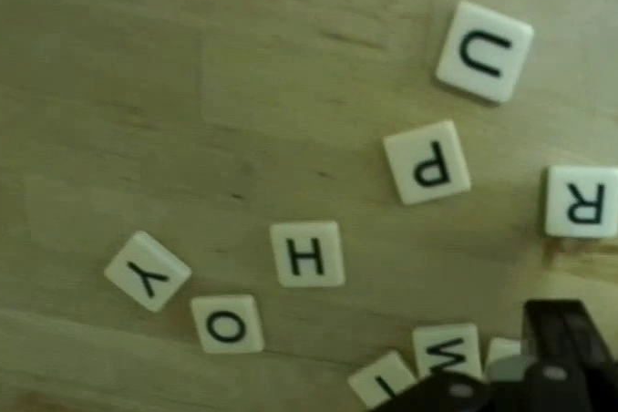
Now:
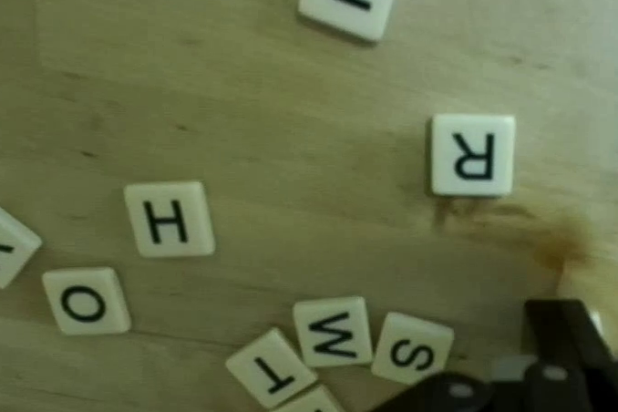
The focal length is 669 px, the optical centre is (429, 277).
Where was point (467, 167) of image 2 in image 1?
[578, 212]
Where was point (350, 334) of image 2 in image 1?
[463, 358]
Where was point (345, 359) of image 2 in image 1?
hidden
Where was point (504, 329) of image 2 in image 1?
hidden
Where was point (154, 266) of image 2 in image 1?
[290, 295]
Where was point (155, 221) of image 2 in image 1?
[296, 256]
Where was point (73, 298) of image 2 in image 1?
[217, 321]
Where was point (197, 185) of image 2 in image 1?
[334, 225]
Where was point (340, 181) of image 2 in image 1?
[460, 223]
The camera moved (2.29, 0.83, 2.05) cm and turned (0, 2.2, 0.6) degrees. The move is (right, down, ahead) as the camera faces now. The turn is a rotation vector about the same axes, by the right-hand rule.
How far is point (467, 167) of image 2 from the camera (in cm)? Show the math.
In image 1: (578, 212)
Lens distortion: small
Without the rotation = (578, 212) rotated by (0, -2.2, -0.6) degrees = (551, 211)
Parallax in x = 551 - 467 = 84 px
Pixels from centre = 551 - 429 = 122 px
Depth = (focal length × move right - pixels from centre × move ahead) / parallax = (669 × 2.29 - 122 × 2.05) / 84 = (1532.01 - 250.1) / 84 = 1281.91 / 84 = 15.3 cm
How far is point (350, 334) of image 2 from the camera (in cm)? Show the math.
In image 1: (463, 358)
Lens distortion: small
Without the rotation = (463, 358) rotated by (0, -2.2, -0.6) degrees = (438, 358)
Parallax in x = 438 - 350 = 88 px
Pixels from centre = 438 - 429 = 9 px
Depth = (focal length × move right - pixels from centre × move ahead) / parallax = (669 × 2.29 - 9 × 2.05) / 88 = (1532.01 - 18.45) / 88 = 1513.56 / 88 = 17.2 cm
